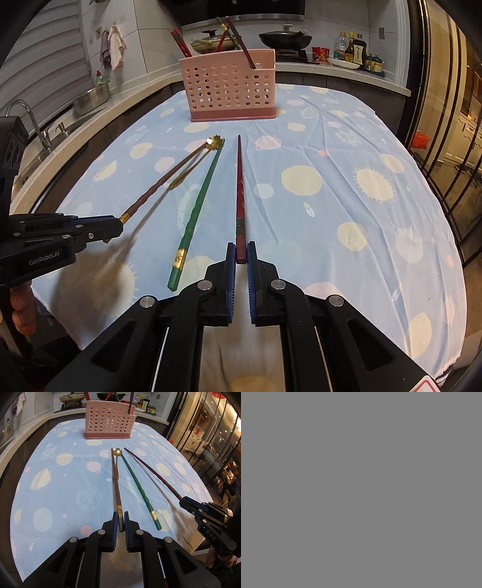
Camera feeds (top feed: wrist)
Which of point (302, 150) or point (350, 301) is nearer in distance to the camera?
point (350, 301)

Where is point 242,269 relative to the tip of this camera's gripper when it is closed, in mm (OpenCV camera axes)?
(-1, 19, 22)

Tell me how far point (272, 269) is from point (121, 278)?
15.1 cm

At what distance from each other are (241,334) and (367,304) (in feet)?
0.350

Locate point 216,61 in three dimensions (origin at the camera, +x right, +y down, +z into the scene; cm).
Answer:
(-4.7, -25.7, 26.8)

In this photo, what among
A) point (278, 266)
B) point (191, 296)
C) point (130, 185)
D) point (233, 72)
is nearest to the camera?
point (191, 296)

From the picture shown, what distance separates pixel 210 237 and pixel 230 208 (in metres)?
0.039

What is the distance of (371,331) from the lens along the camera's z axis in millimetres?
43

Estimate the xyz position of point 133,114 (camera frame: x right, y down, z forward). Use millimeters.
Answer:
(-435, -350, 594)

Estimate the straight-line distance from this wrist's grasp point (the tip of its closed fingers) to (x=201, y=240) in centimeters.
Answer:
6.0

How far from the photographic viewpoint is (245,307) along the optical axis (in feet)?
0.423

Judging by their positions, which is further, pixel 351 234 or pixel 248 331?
pixel 351 234

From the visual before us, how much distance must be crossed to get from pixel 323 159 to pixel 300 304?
0.226 m

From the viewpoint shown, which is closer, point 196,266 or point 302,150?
point 196,266

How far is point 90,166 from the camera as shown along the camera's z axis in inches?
12.23

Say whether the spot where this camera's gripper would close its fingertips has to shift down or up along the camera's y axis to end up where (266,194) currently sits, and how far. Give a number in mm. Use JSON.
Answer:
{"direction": "up", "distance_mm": 46}

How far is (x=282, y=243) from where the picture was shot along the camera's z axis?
16.6 centimetres

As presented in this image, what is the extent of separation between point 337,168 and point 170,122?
0.362 meters

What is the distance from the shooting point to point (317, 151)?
0.846ft

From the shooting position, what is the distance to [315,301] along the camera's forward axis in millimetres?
71

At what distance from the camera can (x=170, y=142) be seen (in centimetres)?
31.7

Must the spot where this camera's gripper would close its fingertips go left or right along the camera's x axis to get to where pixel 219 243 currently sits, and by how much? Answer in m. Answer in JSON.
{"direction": "left", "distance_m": 0.023}

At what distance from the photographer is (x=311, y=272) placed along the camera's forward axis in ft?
0.470

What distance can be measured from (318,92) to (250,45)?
99.7 cm

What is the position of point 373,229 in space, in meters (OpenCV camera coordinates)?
(0.139, 0.028, 0.161)

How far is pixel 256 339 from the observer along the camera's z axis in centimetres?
11.1

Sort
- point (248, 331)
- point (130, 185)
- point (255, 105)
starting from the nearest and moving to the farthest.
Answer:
1. point (248, 331)
2. point (130, 185)
3. point (255, 105)
